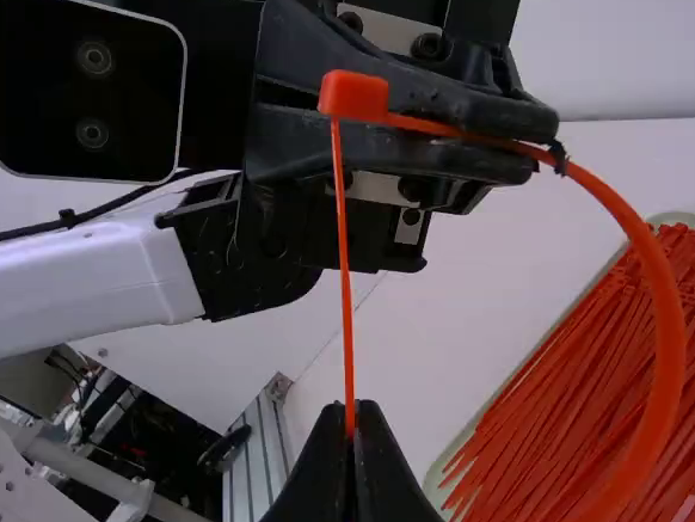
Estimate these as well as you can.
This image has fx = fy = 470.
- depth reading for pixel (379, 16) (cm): 11.5
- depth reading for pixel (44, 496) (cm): 30.7
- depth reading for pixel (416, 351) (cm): 64.1
